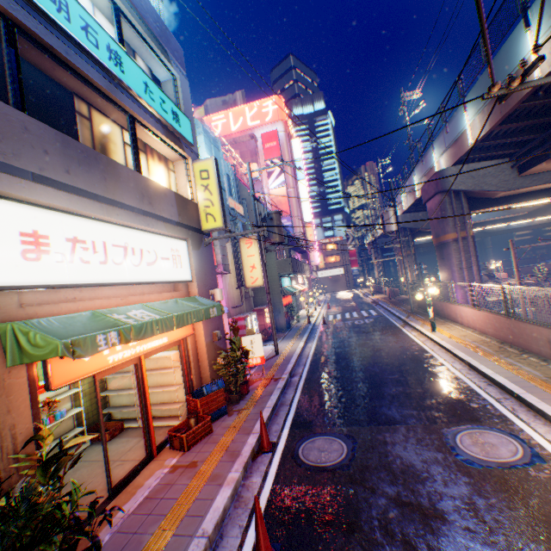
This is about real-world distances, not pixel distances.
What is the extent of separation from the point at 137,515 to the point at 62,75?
8438 millimetres

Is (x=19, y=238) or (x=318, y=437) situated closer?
(x=19, y=238)

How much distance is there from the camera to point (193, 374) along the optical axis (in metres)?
8.33

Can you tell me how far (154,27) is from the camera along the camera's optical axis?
8602 mm

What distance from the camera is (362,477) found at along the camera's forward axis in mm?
5047

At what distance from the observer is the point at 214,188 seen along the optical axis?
378 inches

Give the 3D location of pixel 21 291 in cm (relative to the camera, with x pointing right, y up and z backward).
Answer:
(-402, -25, -435)

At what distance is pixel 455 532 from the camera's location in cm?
378

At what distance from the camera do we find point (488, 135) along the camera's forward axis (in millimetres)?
14727

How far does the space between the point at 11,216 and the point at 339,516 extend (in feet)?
22.0

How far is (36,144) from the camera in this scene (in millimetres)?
4414

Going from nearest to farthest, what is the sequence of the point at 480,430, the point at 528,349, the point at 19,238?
the point at 19,238 → the point at 480,430 → the point at 528,349

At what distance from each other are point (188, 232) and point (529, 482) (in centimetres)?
931

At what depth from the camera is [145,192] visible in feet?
22.8

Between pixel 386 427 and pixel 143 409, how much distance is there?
18.8 feet

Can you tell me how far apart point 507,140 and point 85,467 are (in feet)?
72.1

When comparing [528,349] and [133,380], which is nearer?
[133,380]

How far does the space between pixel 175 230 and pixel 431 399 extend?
338 inches

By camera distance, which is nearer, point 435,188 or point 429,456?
point 429,456

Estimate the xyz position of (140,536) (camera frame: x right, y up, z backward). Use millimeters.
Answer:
(-2071, -4016, -4234)

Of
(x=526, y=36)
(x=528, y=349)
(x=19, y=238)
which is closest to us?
(x=19, y=238)

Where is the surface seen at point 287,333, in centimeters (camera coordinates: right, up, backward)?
(82, -410, -1945)

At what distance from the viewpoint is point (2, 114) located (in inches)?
157
